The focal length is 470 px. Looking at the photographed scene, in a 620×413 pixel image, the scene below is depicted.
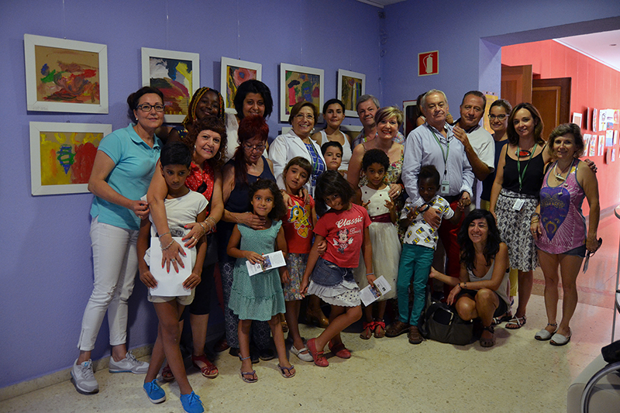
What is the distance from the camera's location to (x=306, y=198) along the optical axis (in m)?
3.26

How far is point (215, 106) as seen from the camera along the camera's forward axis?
3.22 meters

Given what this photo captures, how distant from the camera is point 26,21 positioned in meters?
2.79

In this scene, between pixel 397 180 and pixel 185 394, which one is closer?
pixel 185 394

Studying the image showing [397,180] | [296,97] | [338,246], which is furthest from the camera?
[296,97]

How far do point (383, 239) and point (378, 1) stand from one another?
9.85 feet

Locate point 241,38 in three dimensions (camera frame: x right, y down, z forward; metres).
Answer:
(-0.58, -1.41, 3.94)

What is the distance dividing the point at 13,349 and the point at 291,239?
72.7 inches

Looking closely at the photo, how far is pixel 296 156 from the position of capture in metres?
3.64

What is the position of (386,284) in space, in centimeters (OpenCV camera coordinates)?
(53, 54, 324)

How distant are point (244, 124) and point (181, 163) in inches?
24.1

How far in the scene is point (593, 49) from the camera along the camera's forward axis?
31.6ft

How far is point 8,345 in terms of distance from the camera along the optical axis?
2.85 metres

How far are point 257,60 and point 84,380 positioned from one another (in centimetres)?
278

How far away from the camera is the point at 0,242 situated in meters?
2.78

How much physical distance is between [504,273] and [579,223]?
0.64m

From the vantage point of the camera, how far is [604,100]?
11.3 m

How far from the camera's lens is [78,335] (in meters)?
3.13

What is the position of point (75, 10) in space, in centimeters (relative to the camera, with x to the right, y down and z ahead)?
(-148, -124, 297)

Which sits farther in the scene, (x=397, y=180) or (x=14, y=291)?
(x=397, y=180)

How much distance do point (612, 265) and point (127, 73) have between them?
249 inches

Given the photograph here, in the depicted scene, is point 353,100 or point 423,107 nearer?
point 423,107

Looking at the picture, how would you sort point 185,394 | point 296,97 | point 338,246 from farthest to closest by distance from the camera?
point 296,97, point 338,246, point 185,394
